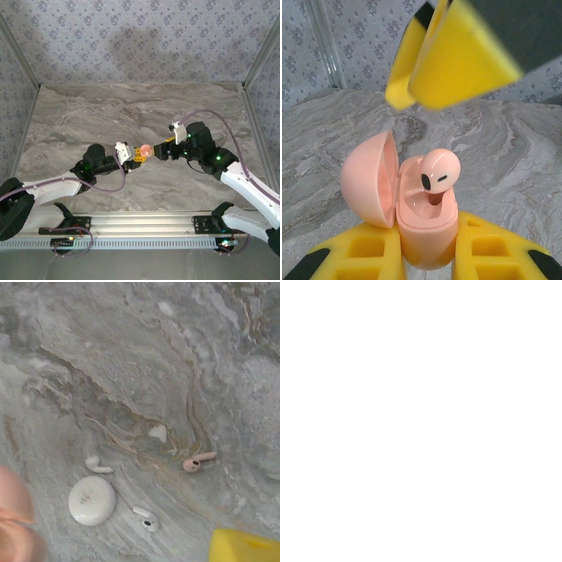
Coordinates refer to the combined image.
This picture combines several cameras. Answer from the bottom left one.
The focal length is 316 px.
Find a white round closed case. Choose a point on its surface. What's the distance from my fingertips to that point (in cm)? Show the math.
Where the fingertips would meet: at (97, 546), depth ≈ 9.3 cm
White round closed case: at (92, 500), depth ≈ 31.0 cm
Forward = object depth − fingertip depth = 31.0 − 9.3 = 21.7 cm
Right of the fingertips ≈ -0.3 cm
Down from the fingertips ≈ 3.8 cm
Total distance = √(forward² + right² + down²) = √(21.7² + (-0.3)² + 3.8²) = 22.0 cm
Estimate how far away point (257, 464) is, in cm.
28.0
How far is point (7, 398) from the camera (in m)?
0.46
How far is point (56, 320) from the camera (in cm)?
49.8
